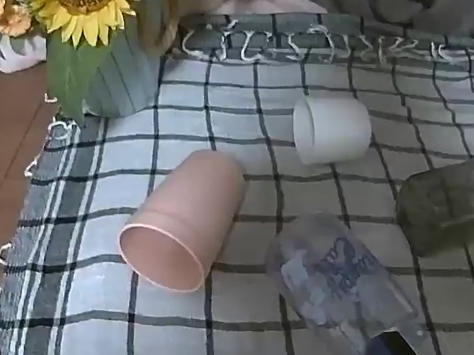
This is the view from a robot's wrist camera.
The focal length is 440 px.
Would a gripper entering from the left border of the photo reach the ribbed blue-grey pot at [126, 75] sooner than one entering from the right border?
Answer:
yes
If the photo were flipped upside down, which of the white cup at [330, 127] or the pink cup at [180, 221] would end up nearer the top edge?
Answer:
the pink cup
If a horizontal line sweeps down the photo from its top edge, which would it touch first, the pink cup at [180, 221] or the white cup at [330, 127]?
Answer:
the white cup
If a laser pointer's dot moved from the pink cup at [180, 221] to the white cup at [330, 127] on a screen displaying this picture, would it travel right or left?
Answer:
right
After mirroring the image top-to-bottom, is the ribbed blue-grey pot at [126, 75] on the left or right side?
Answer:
left
